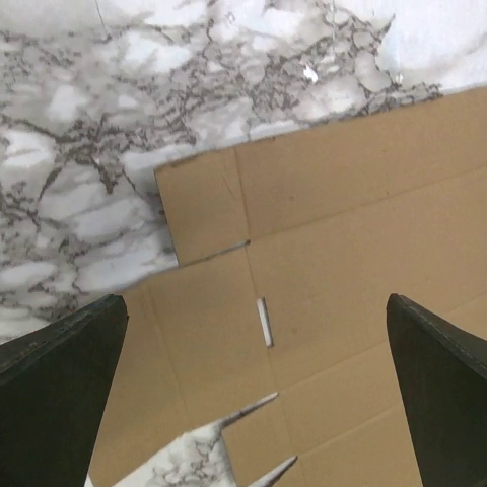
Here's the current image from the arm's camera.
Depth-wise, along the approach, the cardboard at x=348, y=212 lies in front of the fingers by 9.0 cm.
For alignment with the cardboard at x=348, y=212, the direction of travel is right.
